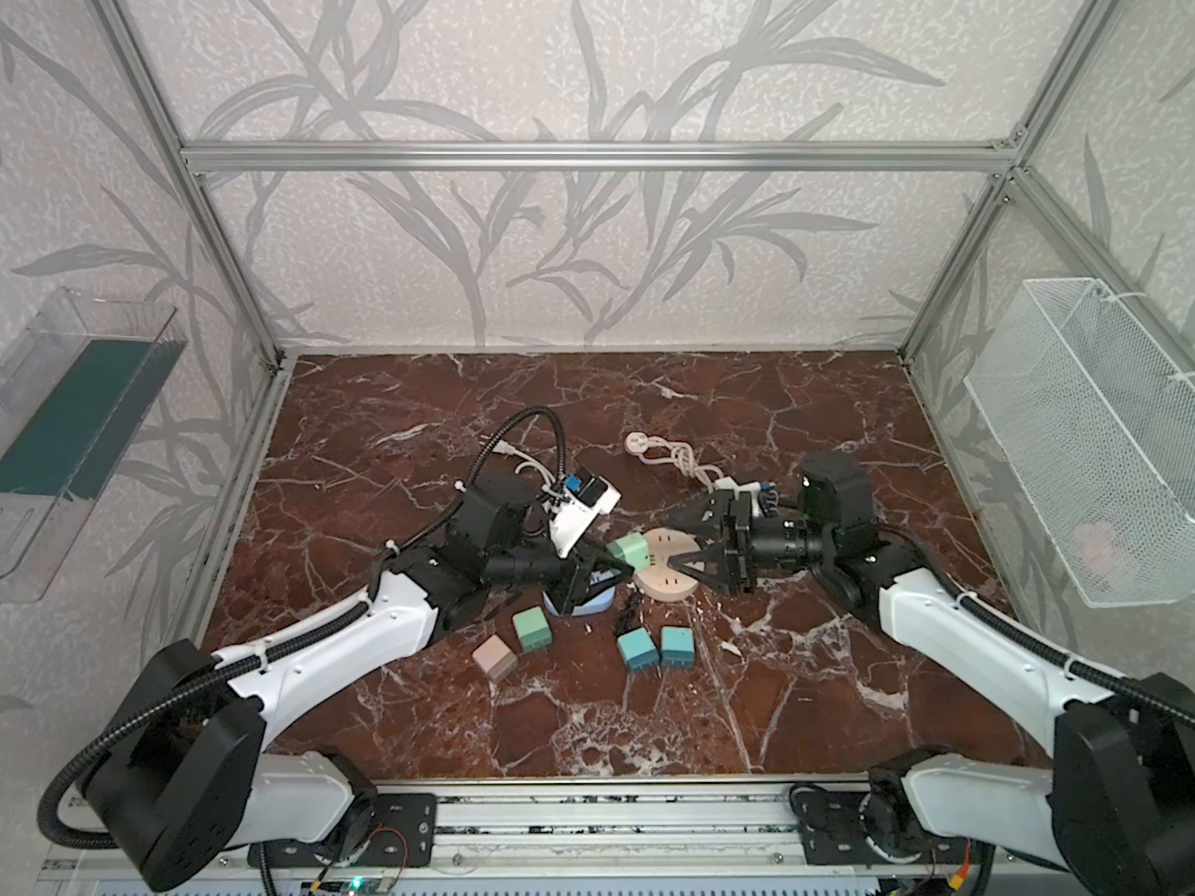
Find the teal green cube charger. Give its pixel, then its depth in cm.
(676, 641), 87.8 cm
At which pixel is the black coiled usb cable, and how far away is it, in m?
(631, 618), 0.907 m
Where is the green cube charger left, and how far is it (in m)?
(535, 633), 0.878 m
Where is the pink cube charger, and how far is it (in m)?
(493, 655), 0.859 m
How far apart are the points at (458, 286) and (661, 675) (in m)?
0.714
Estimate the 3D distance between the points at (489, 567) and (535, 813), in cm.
34.5
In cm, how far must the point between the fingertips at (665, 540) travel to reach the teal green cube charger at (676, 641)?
18.0
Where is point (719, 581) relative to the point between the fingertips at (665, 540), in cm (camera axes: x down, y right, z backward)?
4.0, 5.6, 2.9
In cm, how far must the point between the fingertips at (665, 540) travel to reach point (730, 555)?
8.3
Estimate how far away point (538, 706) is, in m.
0.845
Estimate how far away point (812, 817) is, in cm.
75.6
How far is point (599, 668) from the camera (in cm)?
87.3
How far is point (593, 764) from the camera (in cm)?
80.1
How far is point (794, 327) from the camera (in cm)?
126.3
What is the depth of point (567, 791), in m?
0.788
